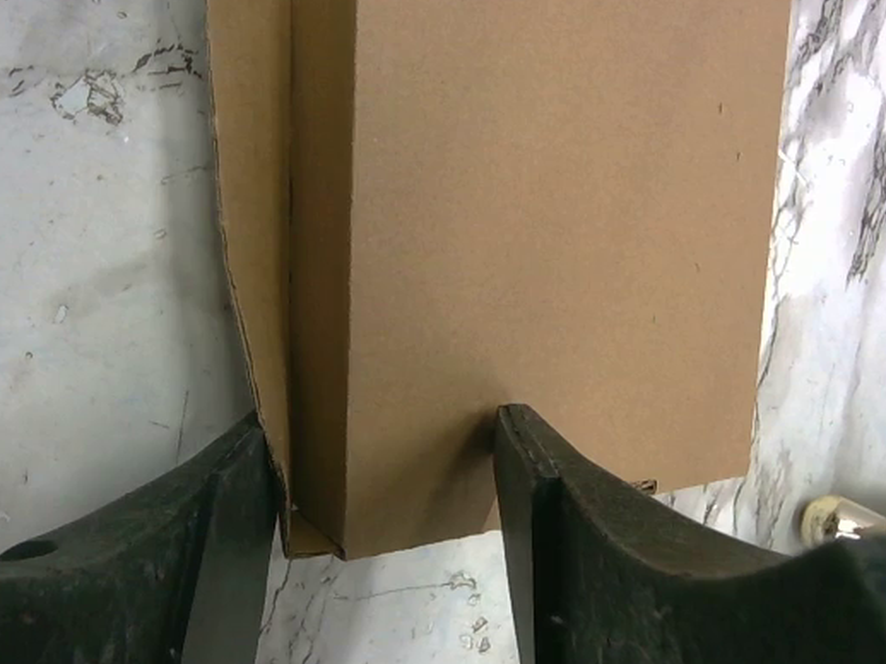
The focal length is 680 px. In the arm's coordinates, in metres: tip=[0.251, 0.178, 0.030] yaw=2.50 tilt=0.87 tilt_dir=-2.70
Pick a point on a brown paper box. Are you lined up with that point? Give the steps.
Brown paper box: pixel (496, 132)
Going straight down, the gripper lands at: (388, 416)
Error right in the image ≈ 0.020 m
Error up in the image ≈ 0.061 m
Image right, in the arm's axes = (cos(yaw), sin(yaw)) = (cos(2.50), sin(2.50)) = (-0.801, 0.598)
Image up, in the arm's axes = (-sin(yaw), cos(yaw)) = (-0.598, -0.801)
Move = error right × image right + error up × image up = 0.020 × (-0.801, 0.598) + 0.061 × (-0.598, -0.801) = (-0.052, -0.037) m
Goal = tip + move = (0.251, 0.178) + (-0.052, -0.037) = (0.199, 0.141) m
Length of the move = √((-0.052)² + (-0.037)²) = 0.064 m
Lined up (within 0.02 m)? 0.064 ≥ 0.02, so no
